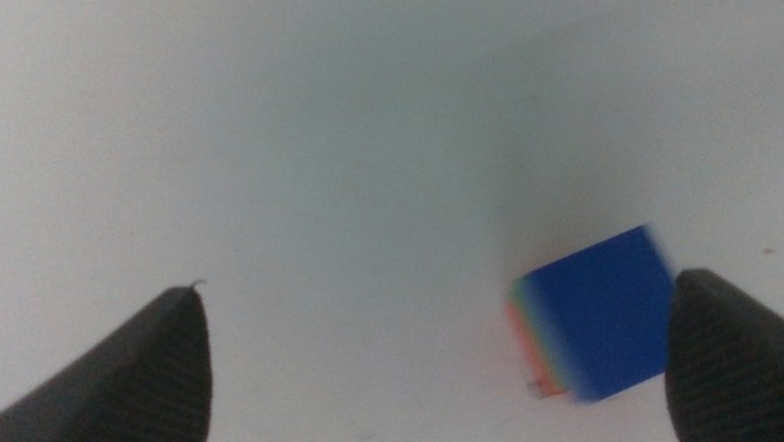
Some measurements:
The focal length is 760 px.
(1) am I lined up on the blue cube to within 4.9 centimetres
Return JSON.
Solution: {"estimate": false}
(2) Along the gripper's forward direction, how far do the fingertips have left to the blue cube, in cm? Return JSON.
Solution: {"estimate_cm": 13.0}
